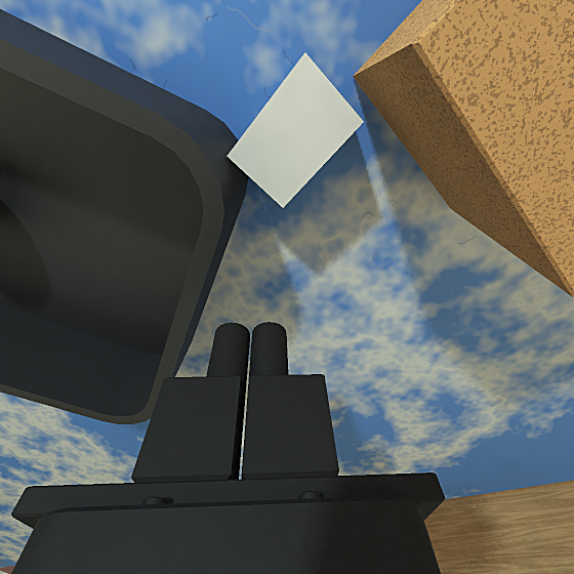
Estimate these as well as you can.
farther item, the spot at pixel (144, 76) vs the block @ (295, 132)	the spot at pixel (144, 76)
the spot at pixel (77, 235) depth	17.0 cm
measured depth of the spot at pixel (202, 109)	13.5 cm
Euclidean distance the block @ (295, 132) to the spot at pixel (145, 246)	10.8 cm
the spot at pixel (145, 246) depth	17.1 cm
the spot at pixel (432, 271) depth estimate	17.4 cm
